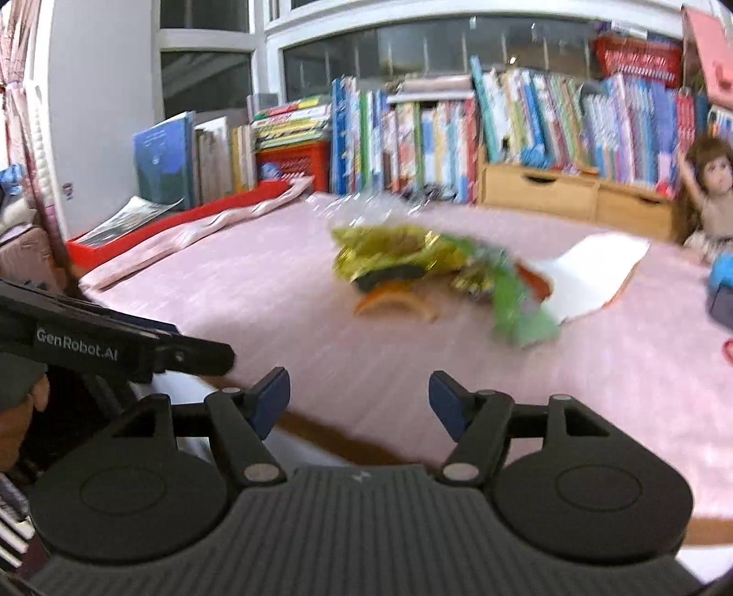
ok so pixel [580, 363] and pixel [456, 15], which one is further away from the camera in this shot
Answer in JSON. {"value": "pixel [456, 15]"}
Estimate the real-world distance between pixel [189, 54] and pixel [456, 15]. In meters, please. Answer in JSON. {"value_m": 0.790}
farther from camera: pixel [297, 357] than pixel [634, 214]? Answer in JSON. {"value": false}
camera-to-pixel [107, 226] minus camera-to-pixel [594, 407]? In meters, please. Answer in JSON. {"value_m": 0.428}
